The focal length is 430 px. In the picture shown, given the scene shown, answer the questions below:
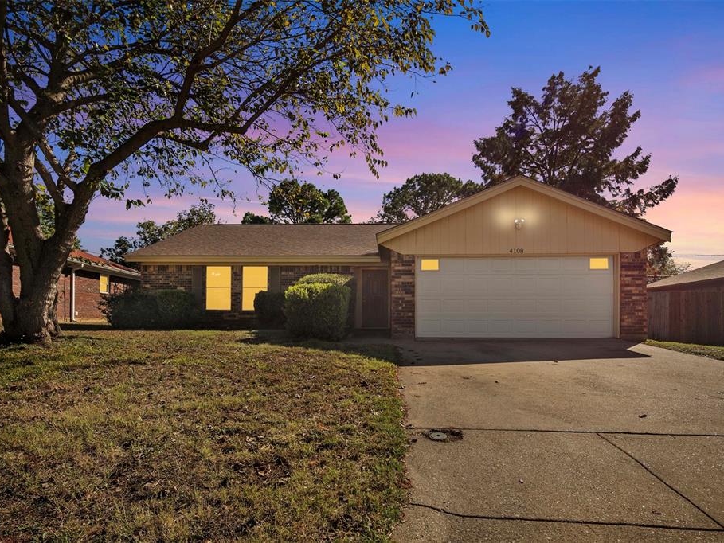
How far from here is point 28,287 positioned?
837cm

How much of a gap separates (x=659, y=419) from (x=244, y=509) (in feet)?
15.5

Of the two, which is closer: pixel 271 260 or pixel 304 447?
pixel 304 447

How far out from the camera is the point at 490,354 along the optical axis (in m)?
9.66

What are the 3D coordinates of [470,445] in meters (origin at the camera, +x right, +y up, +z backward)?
(1.06, -1.71, -4.22)

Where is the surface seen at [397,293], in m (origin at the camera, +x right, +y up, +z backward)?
(1.02, -0.64, -12.55)

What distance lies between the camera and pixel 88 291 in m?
21.6

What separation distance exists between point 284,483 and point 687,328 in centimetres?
1631

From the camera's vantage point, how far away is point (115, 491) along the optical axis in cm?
314

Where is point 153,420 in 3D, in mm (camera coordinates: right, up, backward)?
(-2169, -1552, -4455)

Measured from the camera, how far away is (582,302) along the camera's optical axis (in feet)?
39.7

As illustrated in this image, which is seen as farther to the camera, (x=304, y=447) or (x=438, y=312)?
(x=438, y=312)

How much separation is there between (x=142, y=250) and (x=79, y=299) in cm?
718

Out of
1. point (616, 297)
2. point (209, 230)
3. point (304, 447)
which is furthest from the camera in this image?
point (209, 230)

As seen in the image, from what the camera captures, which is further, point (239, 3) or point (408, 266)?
point (408, 266)

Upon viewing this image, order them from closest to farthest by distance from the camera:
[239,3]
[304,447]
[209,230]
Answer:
[304,447], [239,3], [209,230]

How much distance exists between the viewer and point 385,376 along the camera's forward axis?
22.4 ft

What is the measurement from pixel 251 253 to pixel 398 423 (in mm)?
12368

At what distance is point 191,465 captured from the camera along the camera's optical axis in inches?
139

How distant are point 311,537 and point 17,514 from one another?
199 centimetres

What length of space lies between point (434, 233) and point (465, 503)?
9760mm

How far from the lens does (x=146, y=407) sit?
4.89m

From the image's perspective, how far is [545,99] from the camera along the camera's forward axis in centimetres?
3216
